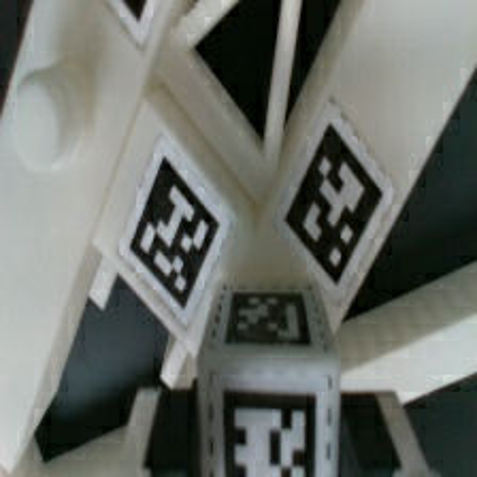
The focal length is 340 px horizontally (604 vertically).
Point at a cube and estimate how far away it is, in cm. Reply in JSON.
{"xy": [269, 369], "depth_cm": 6.9}
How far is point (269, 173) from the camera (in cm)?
10.6
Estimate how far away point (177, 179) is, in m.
0.100
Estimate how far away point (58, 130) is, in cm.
8.4
